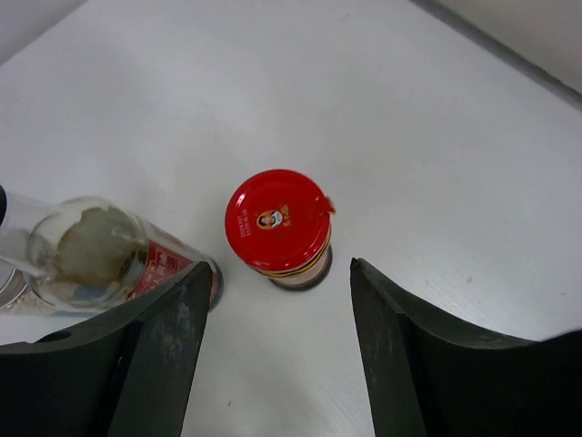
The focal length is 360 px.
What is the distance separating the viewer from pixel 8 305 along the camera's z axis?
226 millimetres

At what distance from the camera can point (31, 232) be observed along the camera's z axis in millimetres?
155

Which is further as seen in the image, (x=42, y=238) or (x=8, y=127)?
(x=8, y=127)

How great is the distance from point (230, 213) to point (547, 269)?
0.288 meters

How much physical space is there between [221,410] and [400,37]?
432mm

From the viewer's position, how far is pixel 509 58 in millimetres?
393

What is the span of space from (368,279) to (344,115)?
0.996 feet

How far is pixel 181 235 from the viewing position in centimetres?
36.9

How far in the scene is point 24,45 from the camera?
48.3 cm

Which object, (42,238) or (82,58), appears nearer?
(42,238)

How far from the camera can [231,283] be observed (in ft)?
1.143

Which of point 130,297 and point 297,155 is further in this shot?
point 297,155

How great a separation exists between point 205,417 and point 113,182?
26.2cm

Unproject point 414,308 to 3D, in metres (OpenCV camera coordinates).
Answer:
(0.031, 0.022, 0.092)

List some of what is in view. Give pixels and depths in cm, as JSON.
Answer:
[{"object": "red-lidded jar", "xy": [278, 223], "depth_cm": 21.9}]

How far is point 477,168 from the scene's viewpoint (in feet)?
1.161

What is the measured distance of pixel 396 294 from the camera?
0.103m

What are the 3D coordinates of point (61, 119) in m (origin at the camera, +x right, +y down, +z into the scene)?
(-0.282, -0.123, 0.433)
